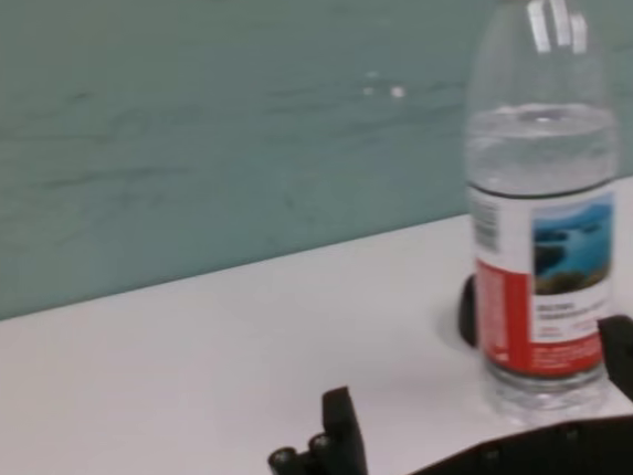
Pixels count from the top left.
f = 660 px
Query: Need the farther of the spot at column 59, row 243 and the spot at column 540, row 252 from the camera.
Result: the spot at column 59, row 243
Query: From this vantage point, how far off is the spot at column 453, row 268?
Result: 514 mm
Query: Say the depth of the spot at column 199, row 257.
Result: 569 mm
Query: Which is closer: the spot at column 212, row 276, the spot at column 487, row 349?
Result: the spot at column 487, row 349
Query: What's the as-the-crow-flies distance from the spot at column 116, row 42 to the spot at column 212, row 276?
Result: 198 mm
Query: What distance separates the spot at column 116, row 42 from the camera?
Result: 500 mm
